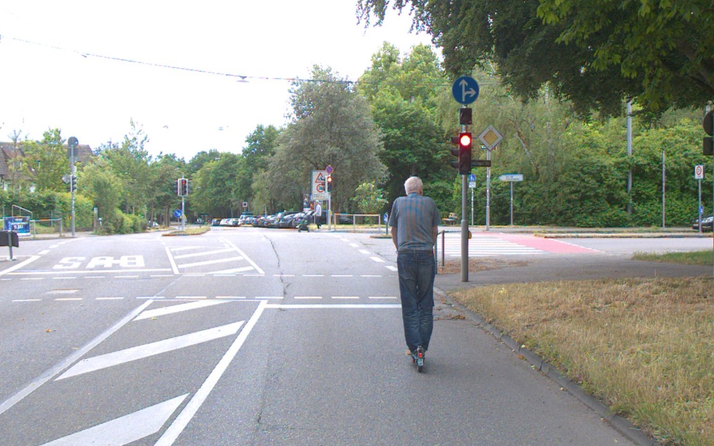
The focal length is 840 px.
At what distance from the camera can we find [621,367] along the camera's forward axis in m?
7.08

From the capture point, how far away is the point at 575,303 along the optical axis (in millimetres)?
11358

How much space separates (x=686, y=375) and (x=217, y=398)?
3.85 m

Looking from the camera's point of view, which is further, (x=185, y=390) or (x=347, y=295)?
(x=347, y=295)

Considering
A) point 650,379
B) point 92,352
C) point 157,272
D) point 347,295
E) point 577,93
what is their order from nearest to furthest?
point 650,379
point 92,352
point 347,295
point 157,272
point 577,93

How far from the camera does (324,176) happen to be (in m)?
59.6

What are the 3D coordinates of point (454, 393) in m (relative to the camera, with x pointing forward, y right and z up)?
(7.47, 0.87, -1.44)

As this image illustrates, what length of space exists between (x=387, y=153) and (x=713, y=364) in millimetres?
60553

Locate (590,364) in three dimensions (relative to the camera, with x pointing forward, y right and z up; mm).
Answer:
(7429, 2075, -1194)

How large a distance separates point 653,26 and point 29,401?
9.20 meters

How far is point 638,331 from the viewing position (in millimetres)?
8538

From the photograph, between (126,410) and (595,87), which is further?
(595,87)

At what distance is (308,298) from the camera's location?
1538 centimetres

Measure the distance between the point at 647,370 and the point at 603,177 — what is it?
43089 mm

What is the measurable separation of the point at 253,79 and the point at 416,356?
26.8 metres

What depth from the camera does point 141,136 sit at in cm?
6825

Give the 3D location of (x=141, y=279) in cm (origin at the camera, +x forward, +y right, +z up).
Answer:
(1928, -487, -122)

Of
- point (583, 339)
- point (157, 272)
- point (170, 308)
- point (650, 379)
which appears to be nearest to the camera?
point (650, 379)

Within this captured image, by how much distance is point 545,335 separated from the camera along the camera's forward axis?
9366 mm

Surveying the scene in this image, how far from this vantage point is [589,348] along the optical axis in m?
8.16

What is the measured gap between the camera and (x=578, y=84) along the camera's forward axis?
869 inches

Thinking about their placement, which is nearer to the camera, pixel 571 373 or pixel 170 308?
pixel 571 373

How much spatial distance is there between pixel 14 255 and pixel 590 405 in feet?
72.0
